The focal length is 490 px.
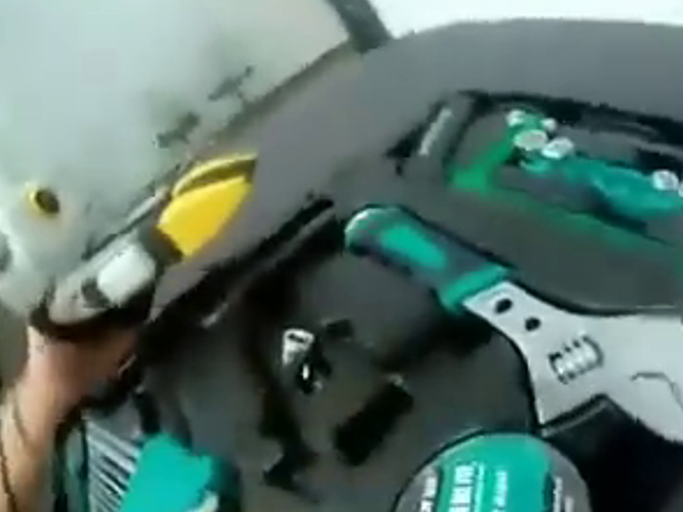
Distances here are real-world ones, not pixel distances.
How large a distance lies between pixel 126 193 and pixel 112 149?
0.262ft

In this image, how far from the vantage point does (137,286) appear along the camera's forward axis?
25.4 centimetres

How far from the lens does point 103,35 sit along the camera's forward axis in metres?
0.66

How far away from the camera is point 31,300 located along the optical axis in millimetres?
263

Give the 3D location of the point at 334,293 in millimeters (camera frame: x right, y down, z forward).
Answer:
(-3, 17, 221)

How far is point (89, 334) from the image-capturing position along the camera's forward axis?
0.968ft

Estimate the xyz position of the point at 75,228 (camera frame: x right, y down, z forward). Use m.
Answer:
(-0.170, -0.024, 0.282)

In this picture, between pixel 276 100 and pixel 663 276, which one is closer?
pixel 663 276

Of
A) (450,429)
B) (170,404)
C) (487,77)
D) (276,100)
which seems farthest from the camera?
(276,100)

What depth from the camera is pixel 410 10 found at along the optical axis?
2.336ft

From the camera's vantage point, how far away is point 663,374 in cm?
11.3

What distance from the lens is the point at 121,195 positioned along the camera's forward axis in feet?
2.50

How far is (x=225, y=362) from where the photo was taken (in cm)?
22.5

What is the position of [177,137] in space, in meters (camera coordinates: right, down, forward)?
(-0.269, -0.204, 0.770)

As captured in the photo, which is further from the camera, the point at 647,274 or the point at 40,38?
the point at 40,38

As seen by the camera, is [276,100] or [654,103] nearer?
[654,103]

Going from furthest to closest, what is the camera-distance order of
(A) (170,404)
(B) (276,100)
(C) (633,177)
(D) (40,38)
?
(B) (276,100) → (D) (40,38) → (A) (170,404) → (C) (633,177)

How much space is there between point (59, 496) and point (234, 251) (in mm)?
194

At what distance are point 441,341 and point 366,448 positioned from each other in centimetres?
4.6

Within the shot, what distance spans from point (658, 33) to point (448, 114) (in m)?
0.25

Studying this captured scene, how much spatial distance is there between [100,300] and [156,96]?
0.58 m

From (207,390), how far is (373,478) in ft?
0.35

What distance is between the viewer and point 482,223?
207 mm
